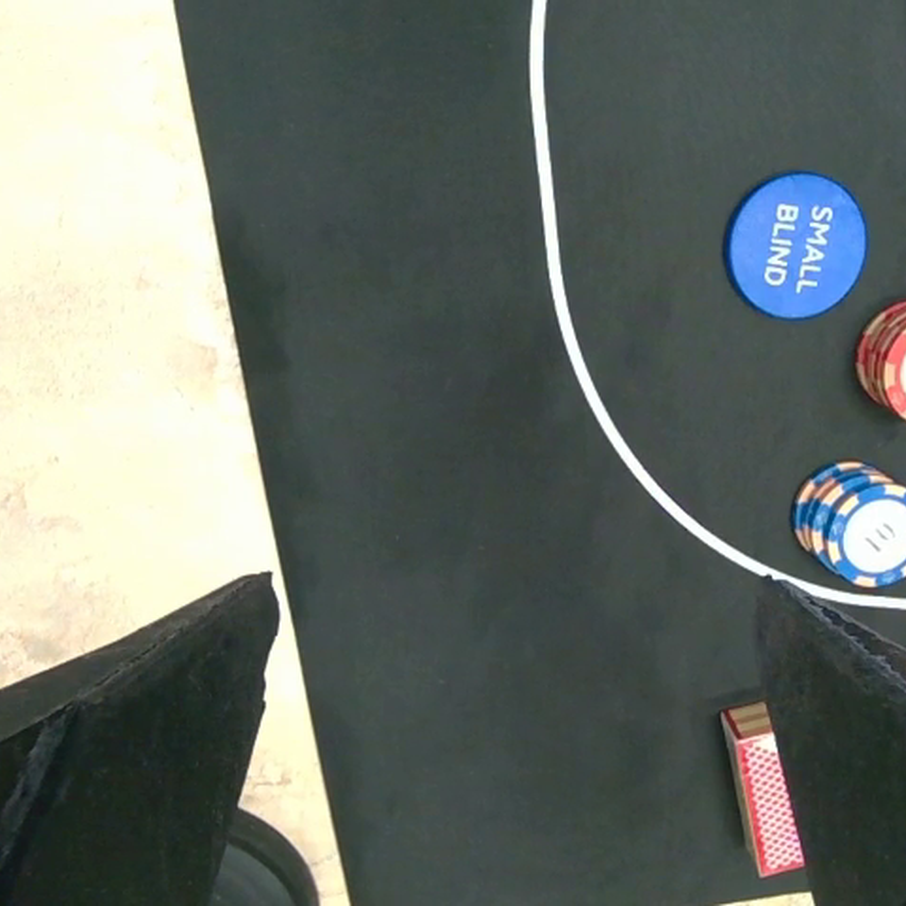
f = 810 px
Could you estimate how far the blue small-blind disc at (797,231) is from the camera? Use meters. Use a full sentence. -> Along the camera's viewing axis, the blue small-blind disc at (797,231) is 0.276 m out.
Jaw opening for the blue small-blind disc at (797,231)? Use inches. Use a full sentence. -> The span of the blue small-blind disc at (797,231) from edge to edge is 1.9 in.
